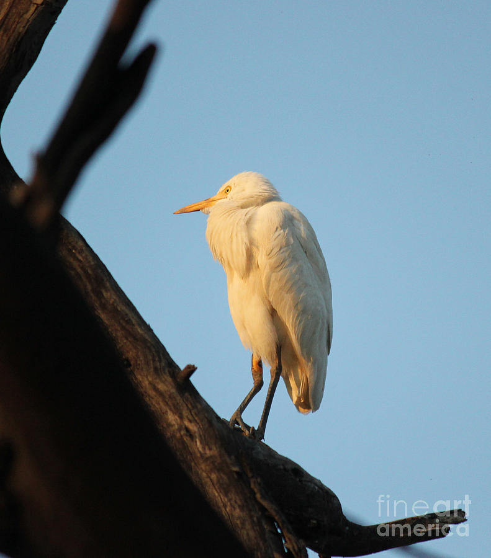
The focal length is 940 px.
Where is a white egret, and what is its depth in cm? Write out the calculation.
Position in the image: (272, 289)
Endpoints: (242, 172), (303, 412)
Span in the image = sqrt((303 - 242)^2 + (412 - 172)^2) = 248 px
Physical span ≈ 36.0 cm
Distance = focal length * physical span / span in the image = 940 * 36.0 / 248 = 136.5 cm
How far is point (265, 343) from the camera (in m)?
1.337
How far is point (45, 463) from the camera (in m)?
0.600
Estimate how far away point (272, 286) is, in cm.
133.6
